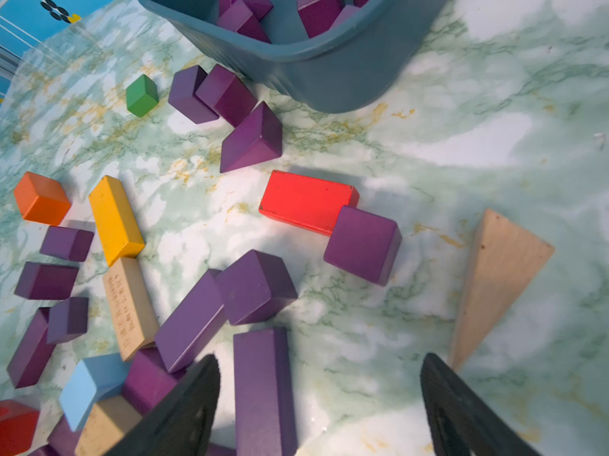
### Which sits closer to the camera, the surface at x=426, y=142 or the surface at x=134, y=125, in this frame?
The surface at x=426, y=142

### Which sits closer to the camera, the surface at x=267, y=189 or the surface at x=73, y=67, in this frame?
The surface at x=267, y=189

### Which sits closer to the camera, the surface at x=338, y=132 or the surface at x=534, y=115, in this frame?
The surface at x=534, y=115

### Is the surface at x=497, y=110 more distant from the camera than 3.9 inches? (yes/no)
Yes

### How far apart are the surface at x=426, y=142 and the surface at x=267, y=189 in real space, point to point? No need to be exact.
~4 inches

